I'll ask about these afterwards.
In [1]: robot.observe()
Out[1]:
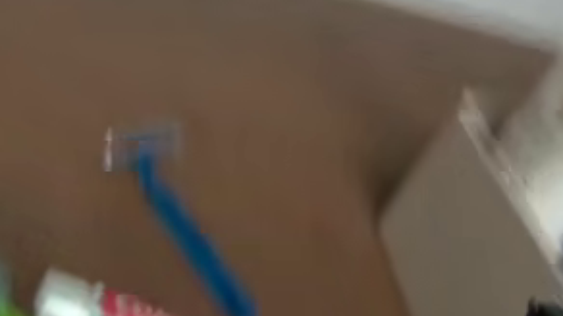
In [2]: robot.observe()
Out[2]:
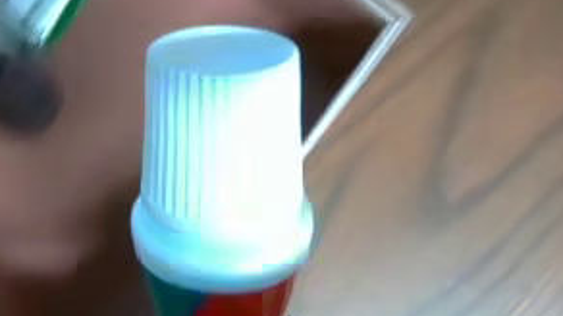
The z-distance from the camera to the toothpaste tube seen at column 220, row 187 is 2.6 inches.
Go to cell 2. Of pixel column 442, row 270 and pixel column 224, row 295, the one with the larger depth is pixel column 442, row 270.
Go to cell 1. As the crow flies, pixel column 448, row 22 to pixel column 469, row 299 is 16.1 inches.
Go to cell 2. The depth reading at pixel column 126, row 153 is 12.0 inches.
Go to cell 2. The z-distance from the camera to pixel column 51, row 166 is 11.9 inches.
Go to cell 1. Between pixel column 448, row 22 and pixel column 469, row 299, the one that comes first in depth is pixel column 469, row 299.
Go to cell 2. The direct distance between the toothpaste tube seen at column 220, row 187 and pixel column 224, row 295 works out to 0.5 inches.
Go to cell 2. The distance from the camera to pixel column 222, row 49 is 2.8 inches.
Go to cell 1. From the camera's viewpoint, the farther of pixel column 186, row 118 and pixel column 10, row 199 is pixel column 186, row 118.
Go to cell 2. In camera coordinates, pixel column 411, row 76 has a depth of 12.7 inches.
